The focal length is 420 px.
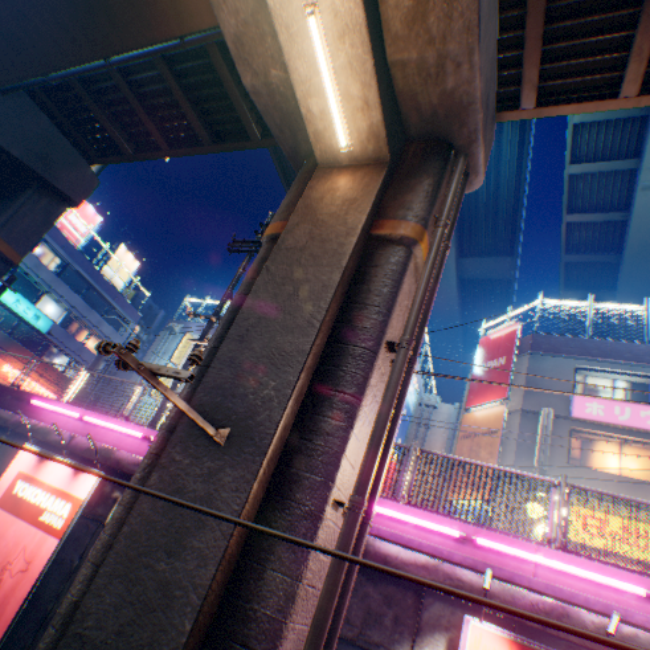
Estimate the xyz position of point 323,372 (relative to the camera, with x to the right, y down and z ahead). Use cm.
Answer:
(-4, 73, 621)

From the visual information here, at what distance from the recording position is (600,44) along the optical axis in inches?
346

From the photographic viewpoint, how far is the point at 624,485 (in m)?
15.8

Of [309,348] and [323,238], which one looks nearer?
[309,348]

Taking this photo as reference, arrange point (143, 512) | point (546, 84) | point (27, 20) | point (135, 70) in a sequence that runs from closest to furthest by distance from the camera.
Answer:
point (143, 512) < point (546, 84) < point (27, 20) < point (135, 70)

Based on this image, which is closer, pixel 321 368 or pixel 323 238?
pixel 321 368

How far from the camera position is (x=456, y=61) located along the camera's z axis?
7350 millimetres

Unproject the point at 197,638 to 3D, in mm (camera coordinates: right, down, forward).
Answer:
(-1389, 3421, 4287)

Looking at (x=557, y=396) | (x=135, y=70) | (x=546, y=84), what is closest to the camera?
(x=546, y=84)

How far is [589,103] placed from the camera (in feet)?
30.6

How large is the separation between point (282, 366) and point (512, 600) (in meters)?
4.47

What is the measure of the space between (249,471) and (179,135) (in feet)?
40.1

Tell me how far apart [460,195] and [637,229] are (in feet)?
75.3

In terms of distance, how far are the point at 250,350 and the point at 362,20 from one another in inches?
203

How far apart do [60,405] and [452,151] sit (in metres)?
11.6

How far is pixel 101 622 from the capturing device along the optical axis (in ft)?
14.5

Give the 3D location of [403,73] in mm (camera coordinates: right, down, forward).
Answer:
(1309, -4295, 7753)

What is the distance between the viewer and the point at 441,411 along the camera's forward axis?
25975 millimetres

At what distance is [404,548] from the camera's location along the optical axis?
638cm

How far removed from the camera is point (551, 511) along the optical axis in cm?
710

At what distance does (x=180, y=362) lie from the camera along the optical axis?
2952 centimetres

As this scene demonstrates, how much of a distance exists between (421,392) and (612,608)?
22.6m

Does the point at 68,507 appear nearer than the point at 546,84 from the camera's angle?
Yes
